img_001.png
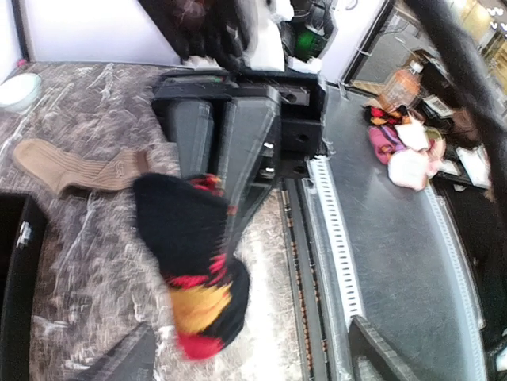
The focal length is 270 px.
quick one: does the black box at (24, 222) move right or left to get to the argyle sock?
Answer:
right
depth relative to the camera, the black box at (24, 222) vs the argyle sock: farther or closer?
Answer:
farther
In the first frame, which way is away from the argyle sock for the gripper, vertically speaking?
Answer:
down
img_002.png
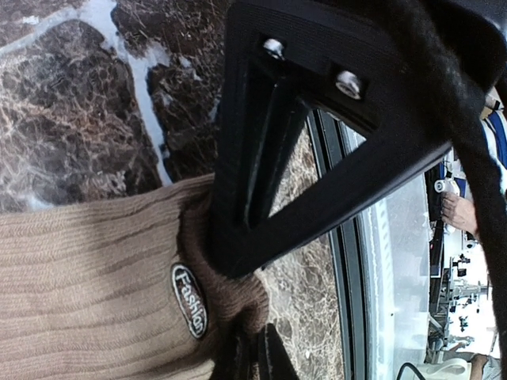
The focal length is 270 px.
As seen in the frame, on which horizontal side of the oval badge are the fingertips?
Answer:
right
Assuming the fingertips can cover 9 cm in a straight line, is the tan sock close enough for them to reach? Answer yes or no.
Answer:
Yes.
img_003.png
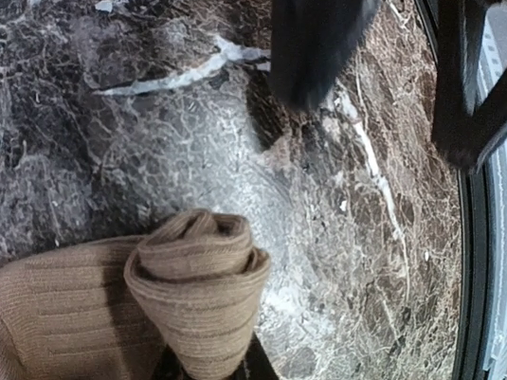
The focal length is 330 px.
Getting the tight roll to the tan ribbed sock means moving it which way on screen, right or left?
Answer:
left
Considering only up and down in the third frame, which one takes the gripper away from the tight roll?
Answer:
down
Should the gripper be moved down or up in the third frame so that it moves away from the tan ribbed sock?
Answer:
down
